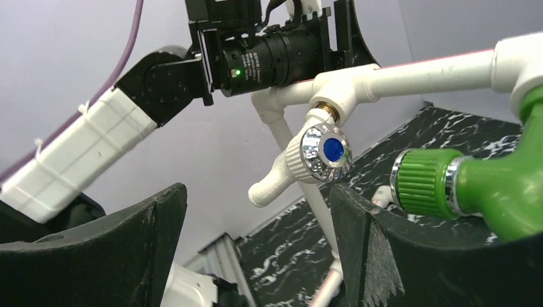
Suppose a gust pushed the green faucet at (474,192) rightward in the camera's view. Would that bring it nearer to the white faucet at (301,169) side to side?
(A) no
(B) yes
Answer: (A)
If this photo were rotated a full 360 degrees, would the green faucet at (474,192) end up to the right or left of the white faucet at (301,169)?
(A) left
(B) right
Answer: (B)
